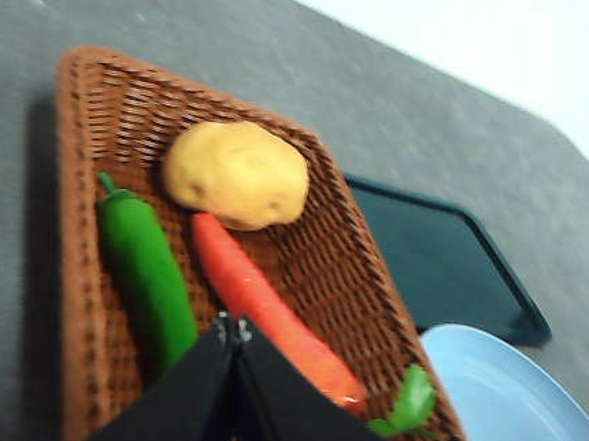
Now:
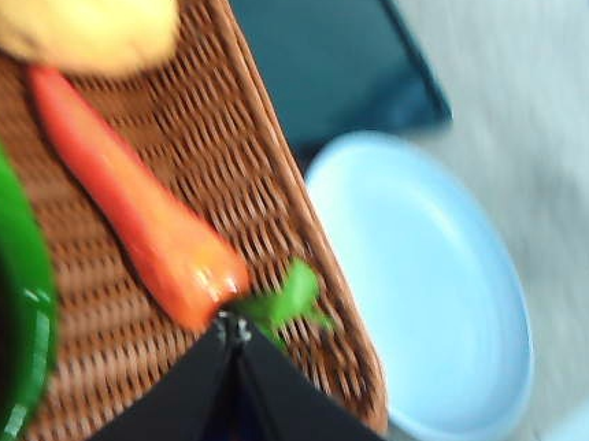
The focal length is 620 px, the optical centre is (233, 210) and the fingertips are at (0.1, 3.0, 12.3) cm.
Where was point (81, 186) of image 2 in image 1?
[222, 305]
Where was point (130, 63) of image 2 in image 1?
[269, 221]
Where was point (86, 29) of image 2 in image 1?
[242, 183]
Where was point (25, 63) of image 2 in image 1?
[190, 210]
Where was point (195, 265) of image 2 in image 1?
[318, 377]
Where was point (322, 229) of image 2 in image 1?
[430, 365]
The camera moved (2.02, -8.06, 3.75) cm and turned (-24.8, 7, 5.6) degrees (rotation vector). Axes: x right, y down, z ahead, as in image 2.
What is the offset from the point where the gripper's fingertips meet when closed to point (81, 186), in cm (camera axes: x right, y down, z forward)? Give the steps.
Match in image 1: (222, 305)
Lens distortion: small
Corrected for the turn = (222, 305) rotated by (24.8, -7, -5.6) degrees = (139, 35)
Disparity in y = 35 - 186 = -151 px
Pixels from centre = 35 - 210 = -175 px
Depth = (focal length * move down - pixels from centre * move ahead) / disparity = (620 * (-8.06) - (-175) * 3.75) / (-151) = (-4997.2 - (-656.25)) / (-151) = -4340.95 / (-151) = 28.7 cm
Right of the camera = (x - centre x) * depth / focal length = (81 - 233) * 28.7 / 620 = -7.0 cm
Down from the camera = (y - centre y) * depth / focal length = (186 - 210) * 28.7 / 620 = -1.1 cm
From the fingertips = (right, down, depth) - fingertips = (-7.0, -1.1, 28.7) - (0.1, 3.0, 12.3) = (-7.1, -4.1, 16.4) cm
Would the fingertips close on that exact spot? no
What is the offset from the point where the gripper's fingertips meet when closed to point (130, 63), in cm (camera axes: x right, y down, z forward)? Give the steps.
Match in image 1: (269, 221)
Lens distortion: small
Corrected for the turn = (269, 221) rotated by (24.8, -7, -5.6) degrees = (179, -63)
Disparity in y = -63 - 63 = -126 px
Pixels from centre = -63 - 210 = -273 px
Depth = (focal length * move down - pixels from centre * move ahead) / disparity = (620 * (-8.06) - (-273) * 3.75) / (-126) = (-4997.2 - (-1023.75)) / (-126) = -3973.45 / (-126) = 31.5 cm
Right of the camera = (x - centre x) * depth / focal length = (130 - 233) * 31.5 / 620 = -5.2 cm
Down from the camera = (y - centre y) * depth / focal length = (63 - 210) * 31.5 / 620 = -7.5 cm
From the fingertips = (right, down, depth) - fingertips = (-5.2, -7.5, 31.5) - (0.1, 3.0, 12.3) = (-5.3, -10.5, 19.2) cm
Would the fingertips close on that exact spot? no
